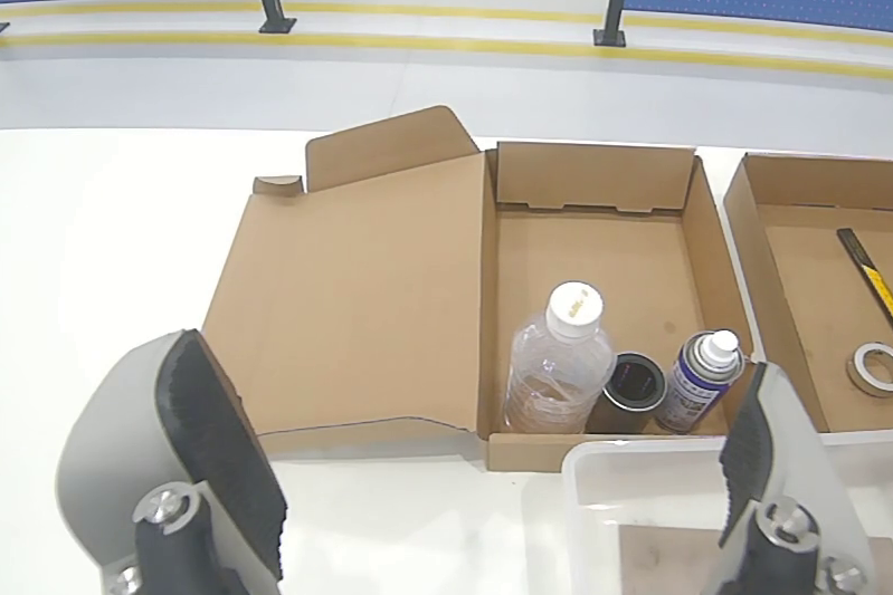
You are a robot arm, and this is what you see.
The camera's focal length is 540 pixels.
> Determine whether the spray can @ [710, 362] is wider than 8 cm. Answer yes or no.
No
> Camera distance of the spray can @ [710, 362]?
~0.369 m
